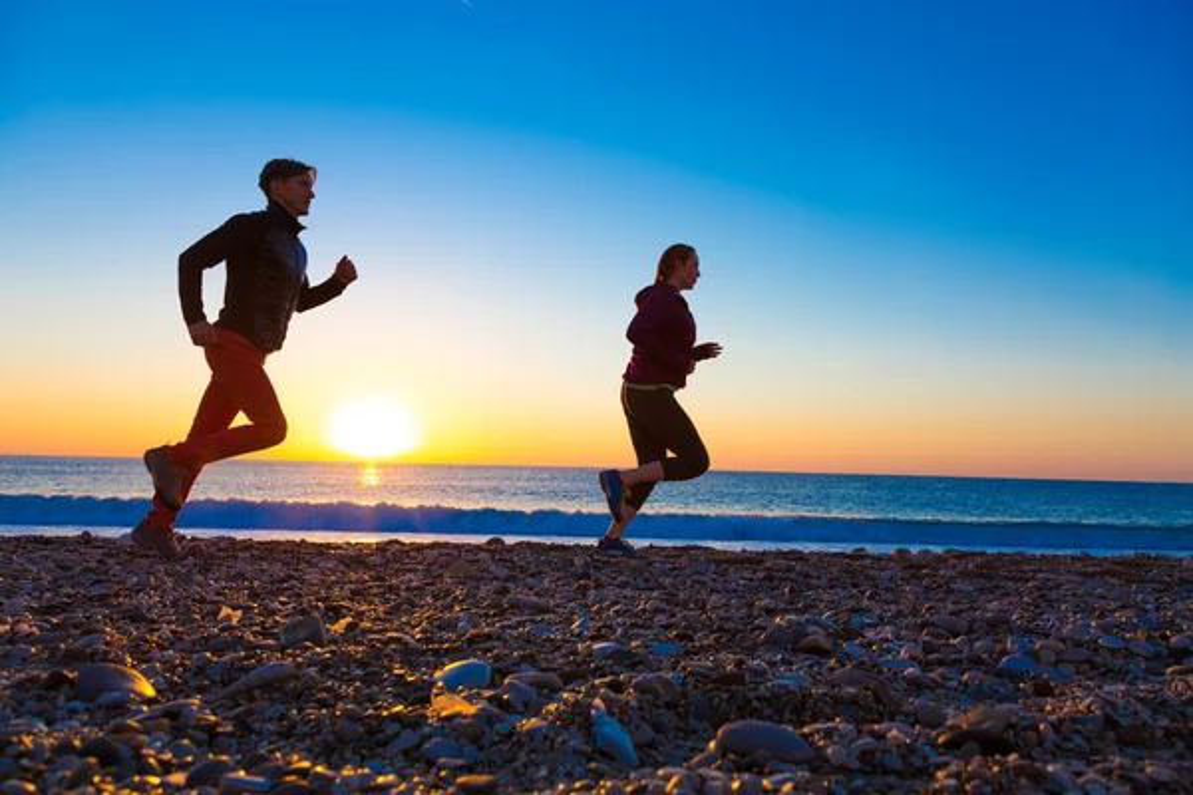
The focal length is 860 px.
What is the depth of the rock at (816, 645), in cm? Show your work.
Edges: (796, 643), (833, 648)
Physical span ≈ 13.3 cm
Apparent span = sqrt((833 - 796)^2 + (648 - 643)^2) = 37 px
Distance from the camera = focal length * physical span / apparent span = 860 * 13.3 / 37 = 309.1 cm
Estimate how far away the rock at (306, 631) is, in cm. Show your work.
Edges: (279, 632), (326, 631)
Physical span ≈ 16.4 cm
Apparent span = sqrt((326 - 279)^2 + (632 - 631)^2) = 47 px
Distance from the camera = focal length * physical span / apparent span = 860 * 16.4 / 47 = 300.1 cm
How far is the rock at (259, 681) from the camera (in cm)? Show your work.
Edges: (220, 695), (298, 671)
Physical span ≈ 23.3 cm
Apparent span = sqrt((298 - 220)^2 + (695 - 671)^2) = 82 px
Distance from the camera = focal length * physical span / apparent span = 860 * 23.3 / 82 = 244.4 cm
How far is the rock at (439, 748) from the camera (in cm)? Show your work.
Edges: (421, 752), (462, 746)
Physical span ≈ 9.8 cm
Apparent span = sqrt((462 - 421)^2 + (752 - 746)^2) = 41 px
Distance from the camera = focal length * physical span / apparent span = 860 * 9.8 / 41 = 205.6 cm
